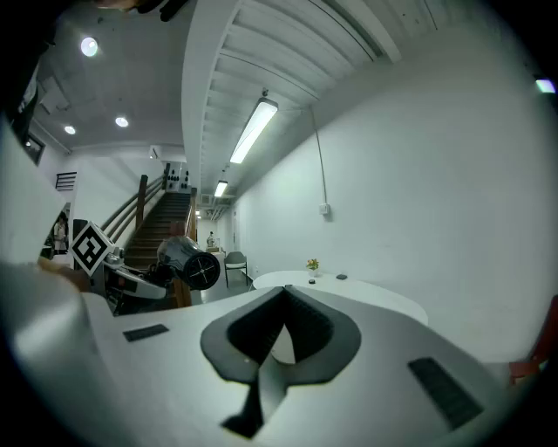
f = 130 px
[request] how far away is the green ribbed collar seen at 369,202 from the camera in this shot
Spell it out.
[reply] can't see any green ribbed collar
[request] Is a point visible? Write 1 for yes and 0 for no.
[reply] 1
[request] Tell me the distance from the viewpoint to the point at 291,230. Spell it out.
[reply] sixty-two inches
